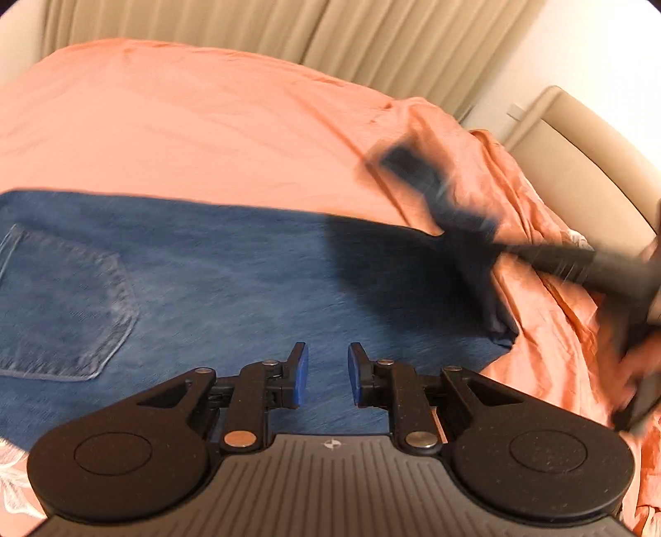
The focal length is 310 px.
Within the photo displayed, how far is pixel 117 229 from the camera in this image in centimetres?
20.8

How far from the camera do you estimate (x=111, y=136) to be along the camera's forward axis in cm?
28.6

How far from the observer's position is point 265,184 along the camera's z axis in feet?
1.17

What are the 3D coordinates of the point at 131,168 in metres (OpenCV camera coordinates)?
(-0.227, -0.126, 0.275)

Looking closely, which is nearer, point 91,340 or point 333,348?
point 91,340

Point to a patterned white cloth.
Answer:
[17, 483]

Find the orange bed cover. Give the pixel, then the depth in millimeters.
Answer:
(207, 124), 390 millimeters

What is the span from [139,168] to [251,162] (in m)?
0.15

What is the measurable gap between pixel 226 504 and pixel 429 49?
5.877 ft

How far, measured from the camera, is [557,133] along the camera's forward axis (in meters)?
1.08

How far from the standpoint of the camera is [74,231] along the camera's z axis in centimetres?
17.8

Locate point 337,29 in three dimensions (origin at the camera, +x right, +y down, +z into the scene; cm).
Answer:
(1.4, -113.8, 105.3)

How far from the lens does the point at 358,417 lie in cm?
21.9

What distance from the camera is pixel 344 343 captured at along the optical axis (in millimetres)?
246

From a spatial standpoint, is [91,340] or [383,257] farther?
[383,257]

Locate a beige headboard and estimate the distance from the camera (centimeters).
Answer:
(578,165), 99.3 centimeters

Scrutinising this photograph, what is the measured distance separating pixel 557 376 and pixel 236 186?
506 mm

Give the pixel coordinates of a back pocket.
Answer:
(62, 306)

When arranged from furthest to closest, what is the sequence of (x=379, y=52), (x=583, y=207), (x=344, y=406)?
1. (x=379, y=52)
2. (x=583, y=207)
3. (x=344, y=406)

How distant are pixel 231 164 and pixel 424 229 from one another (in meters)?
0.30

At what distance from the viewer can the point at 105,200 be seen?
0.21 meters
